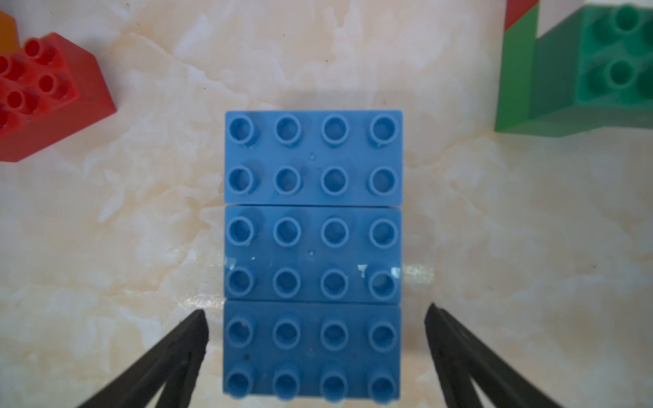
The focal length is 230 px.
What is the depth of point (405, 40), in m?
0.12
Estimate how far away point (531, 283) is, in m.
0.12
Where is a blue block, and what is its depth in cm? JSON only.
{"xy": [307, 254], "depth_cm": 7.9}
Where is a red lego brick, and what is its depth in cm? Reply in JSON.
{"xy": [55, 98], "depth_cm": 10.3}
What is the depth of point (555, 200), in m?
0.12
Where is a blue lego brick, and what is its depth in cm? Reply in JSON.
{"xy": [302, 157], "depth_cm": 7.9}
